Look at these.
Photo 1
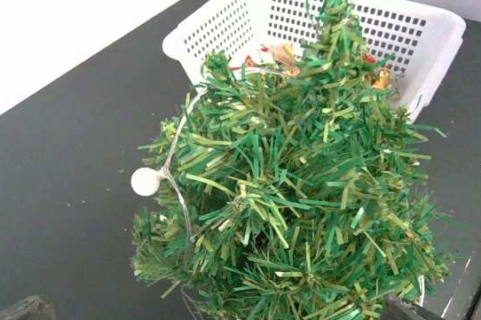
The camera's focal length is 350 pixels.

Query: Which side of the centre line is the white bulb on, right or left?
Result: left
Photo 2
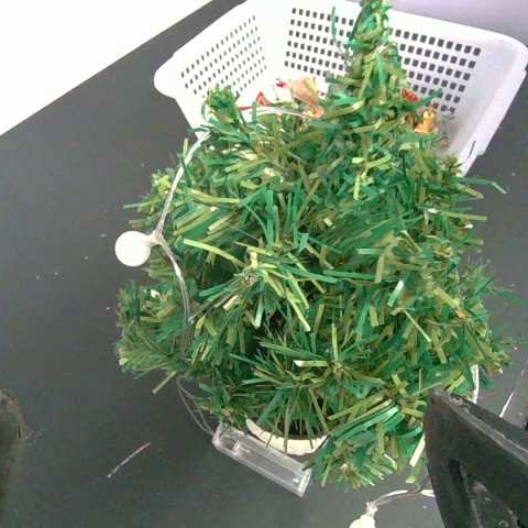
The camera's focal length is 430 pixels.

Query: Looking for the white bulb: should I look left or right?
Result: left
